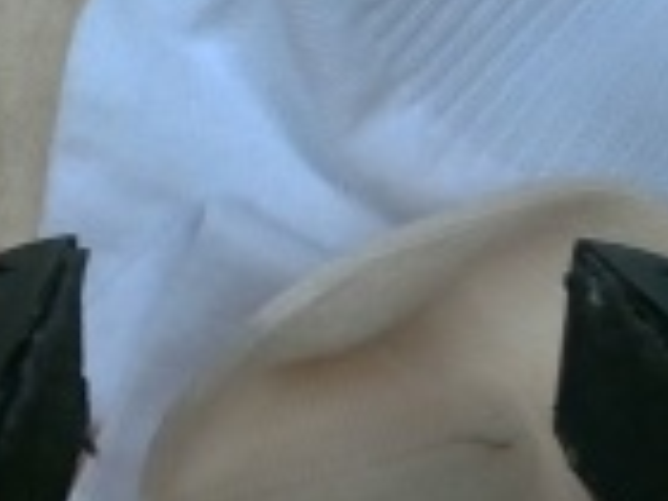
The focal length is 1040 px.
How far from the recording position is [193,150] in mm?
126

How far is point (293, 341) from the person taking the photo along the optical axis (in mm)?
106

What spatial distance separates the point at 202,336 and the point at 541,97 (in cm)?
5.1

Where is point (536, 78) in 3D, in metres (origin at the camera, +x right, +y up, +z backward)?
(0.025, 0.021, -0.132)

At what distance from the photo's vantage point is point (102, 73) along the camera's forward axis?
12.3 cm

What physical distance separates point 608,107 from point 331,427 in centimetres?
5.4

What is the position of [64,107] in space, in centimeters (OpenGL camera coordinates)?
(-3.3, 1.7, -12.3)

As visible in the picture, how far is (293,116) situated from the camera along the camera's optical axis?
125 mm

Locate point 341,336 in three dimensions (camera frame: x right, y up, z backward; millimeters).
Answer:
(0, -9, -108)

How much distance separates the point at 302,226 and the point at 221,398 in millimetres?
28

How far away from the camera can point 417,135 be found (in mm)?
125

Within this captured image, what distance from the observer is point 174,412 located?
10.5 cm

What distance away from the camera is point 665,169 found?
13.0 centimetres

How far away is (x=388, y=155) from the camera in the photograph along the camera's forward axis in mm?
124

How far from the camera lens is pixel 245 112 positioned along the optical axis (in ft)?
0.419
